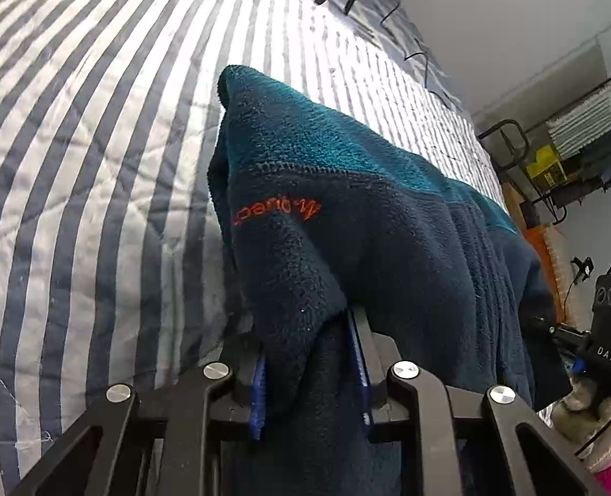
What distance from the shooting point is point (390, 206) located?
0.377ft

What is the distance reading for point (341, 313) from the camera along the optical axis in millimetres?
108

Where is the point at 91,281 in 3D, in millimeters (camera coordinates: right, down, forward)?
(-120, 20, 152)

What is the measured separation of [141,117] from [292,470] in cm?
24.7

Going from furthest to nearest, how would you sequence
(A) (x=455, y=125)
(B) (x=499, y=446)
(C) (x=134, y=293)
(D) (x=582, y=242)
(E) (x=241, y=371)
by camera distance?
1. (D) (x=582, y=242)
2. (A) (x=455, y=125)
3. (C) (x=134, y=293)
4. (E) (x=241, y=371)
5. (B) (x=499, y=446)

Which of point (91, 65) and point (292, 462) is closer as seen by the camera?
point (292, 462)

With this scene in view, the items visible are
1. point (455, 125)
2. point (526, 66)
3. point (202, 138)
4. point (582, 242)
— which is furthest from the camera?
point (582, 242)

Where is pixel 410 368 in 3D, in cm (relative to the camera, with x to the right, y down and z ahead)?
(2.8, 3.3, 8.1)

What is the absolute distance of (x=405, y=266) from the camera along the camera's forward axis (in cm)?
11.5

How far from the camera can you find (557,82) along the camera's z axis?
1.52 metres

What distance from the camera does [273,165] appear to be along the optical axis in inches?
4.01

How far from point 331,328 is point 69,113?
0.22 m

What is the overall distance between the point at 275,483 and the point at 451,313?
95mm

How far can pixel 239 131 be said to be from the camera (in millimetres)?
106

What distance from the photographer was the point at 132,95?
0.698 feet

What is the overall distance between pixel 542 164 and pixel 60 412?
2.61 meters

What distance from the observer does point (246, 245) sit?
100 millimetres

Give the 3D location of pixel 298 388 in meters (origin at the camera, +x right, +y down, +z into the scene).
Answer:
(-0.002, 0.048, 0.102)

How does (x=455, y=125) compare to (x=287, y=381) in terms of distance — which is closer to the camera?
(x=287, y=381)

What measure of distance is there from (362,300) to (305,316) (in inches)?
1.01

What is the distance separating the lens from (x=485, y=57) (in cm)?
148.9

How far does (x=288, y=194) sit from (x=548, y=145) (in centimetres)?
254.8
